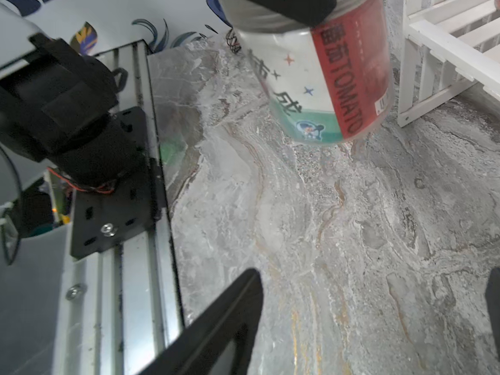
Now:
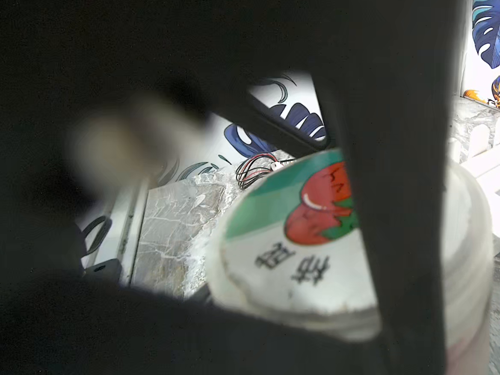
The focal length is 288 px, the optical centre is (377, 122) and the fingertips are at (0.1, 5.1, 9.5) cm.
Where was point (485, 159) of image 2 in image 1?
[445, 8]
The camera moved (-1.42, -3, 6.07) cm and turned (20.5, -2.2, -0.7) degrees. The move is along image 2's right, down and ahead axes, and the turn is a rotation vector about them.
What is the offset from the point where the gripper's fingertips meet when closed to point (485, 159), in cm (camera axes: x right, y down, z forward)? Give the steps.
Same point in image 1: (445, 8)
Lens distortion: small, but non-square pixels can throw off triangulation
Depth by eye ≈ 25.6 cm
Right of the camera ≈ 9.7 cm
Down from the camera ≈ 3.1 cm
Offset = (right, down, depth) - fingertips = (9.7, 3.1, 25.6) - (0.1, 5.1, 9.5) = (9.6, -2.0, 16.1) cm
Between the fingers? no
